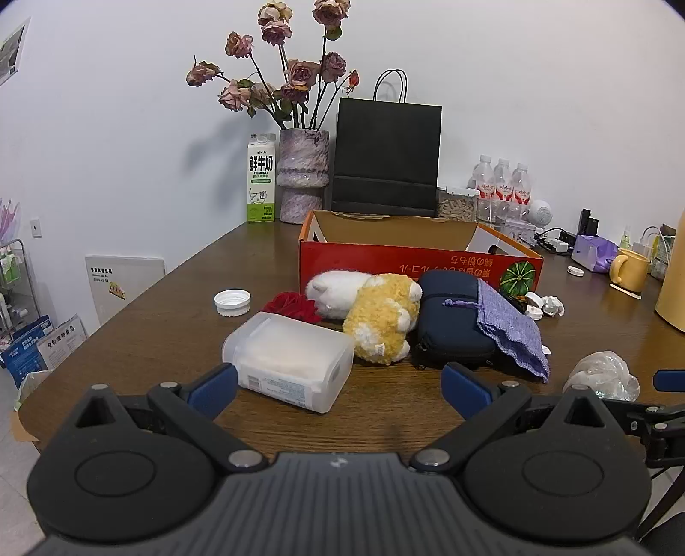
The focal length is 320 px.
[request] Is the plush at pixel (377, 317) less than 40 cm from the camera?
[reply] Yes
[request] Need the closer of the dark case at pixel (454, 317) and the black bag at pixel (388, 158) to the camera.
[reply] The dark case
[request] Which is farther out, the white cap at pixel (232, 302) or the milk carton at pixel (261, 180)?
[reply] The milk carton
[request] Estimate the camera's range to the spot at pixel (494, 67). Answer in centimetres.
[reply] 69.1 cm
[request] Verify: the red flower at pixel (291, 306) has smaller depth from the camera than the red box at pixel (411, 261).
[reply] Yes
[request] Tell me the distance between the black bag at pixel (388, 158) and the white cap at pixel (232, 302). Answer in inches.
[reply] 22.1 in
